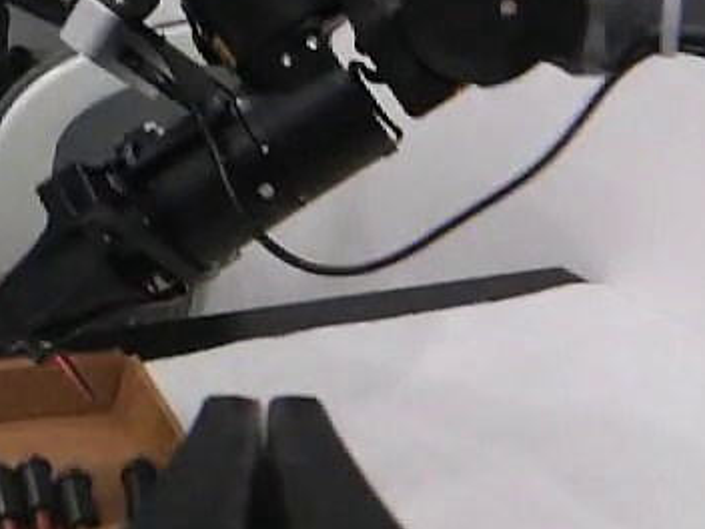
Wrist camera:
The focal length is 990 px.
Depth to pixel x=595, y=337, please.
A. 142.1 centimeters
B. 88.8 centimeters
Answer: B.
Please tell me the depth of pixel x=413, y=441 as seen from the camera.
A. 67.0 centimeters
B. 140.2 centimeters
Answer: A.
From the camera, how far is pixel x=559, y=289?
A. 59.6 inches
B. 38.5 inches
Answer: B.
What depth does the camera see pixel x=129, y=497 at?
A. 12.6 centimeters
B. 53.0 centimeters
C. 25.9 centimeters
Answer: B.
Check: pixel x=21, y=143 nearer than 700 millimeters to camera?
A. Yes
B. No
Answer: A.
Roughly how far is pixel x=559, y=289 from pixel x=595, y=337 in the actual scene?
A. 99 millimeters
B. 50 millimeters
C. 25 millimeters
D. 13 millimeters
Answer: A.
